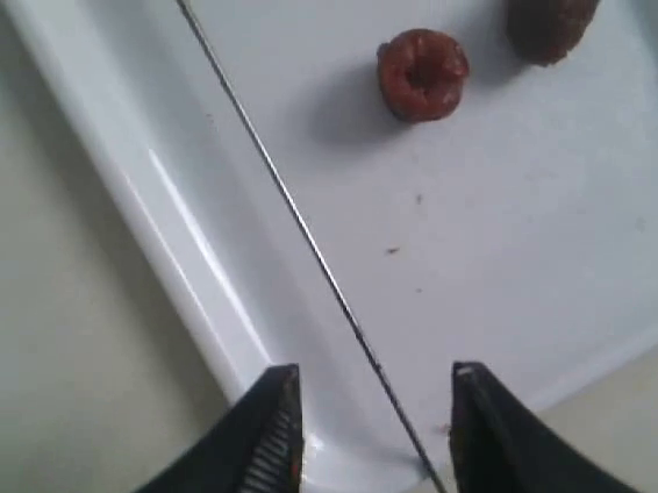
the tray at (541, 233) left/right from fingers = 55 mm to the right
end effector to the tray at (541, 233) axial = 80 mm
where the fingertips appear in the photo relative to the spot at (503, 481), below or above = above
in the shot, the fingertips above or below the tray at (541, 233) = below
